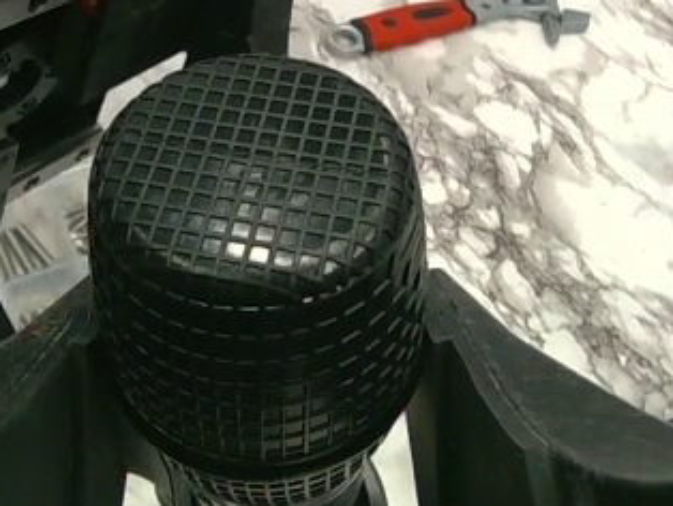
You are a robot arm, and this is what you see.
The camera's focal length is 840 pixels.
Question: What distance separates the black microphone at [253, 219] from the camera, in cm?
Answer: 8.9 centimetres.

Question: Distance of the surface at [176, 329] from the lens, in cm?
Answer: 9.2 centimetres.

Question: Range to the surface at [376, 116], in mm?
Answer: 99 millimetres.

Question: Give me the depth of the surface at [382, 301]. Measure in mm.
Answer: 95 millimetres.

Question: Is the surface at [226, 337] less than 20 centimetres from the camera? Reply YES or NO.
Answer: YES.

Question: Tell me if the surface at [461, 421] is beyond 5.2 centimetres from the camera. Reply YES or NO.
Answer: YES.

